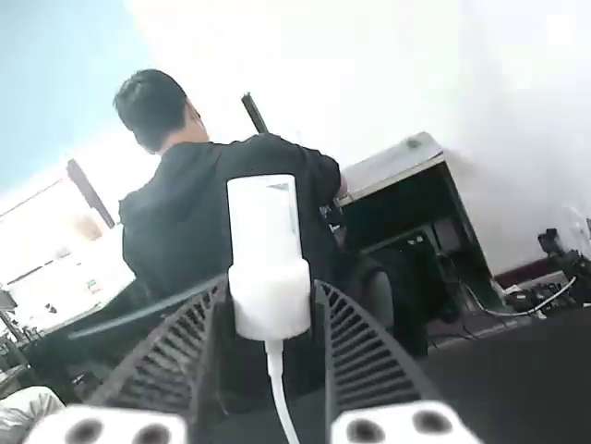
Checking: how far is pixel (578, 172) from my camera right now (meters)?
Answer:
roughly 1.395 meters
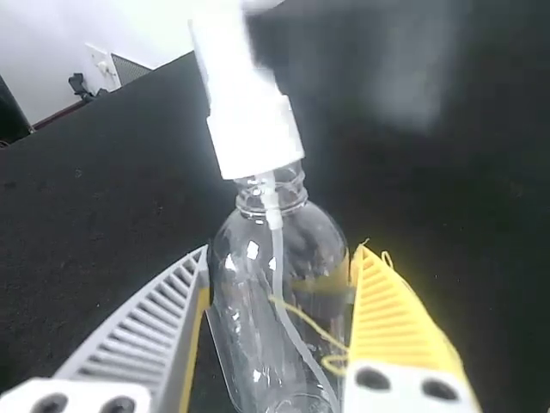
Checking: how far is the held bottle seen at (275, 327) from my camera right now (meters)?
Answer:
roughly 0.114 meters
